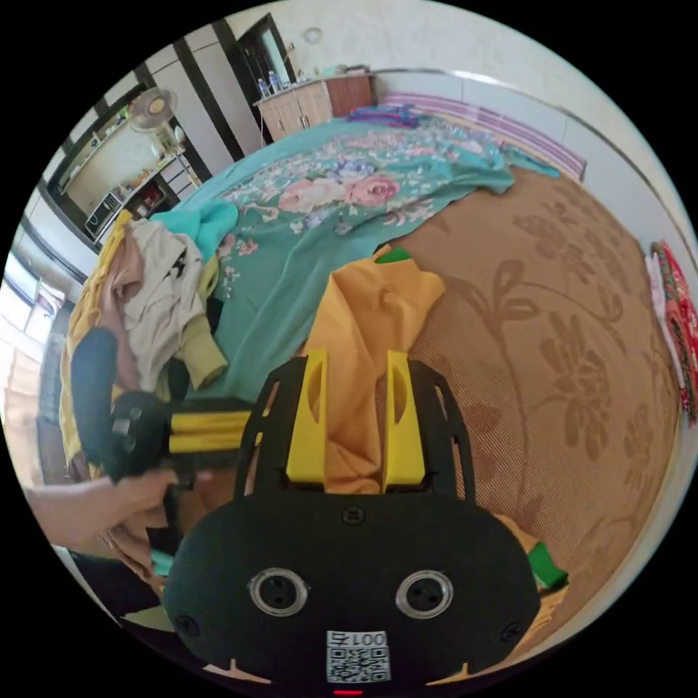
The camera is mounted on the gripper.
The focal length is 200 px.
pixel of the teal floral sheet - (327, 196)
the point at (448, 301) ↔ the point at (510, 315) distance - 10.0 centimeters
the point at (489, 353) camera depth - 23.0 centimeters
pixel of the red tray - not in view
